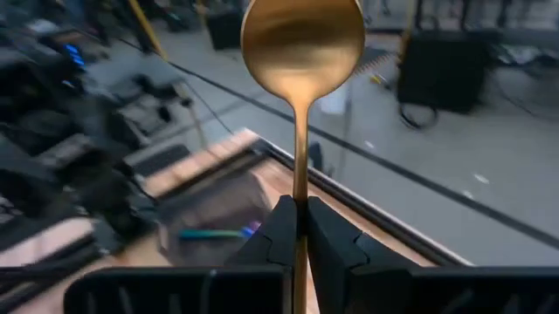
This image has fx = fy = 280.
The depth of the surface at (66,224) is 25.5 in.
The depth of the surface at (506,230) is 54.5 in.
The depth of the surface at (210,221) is 23.0 in.
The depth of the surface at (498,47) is 81.1 in.
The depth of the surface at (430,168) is 70.9 in.
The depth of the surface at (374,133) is 87.2 in.
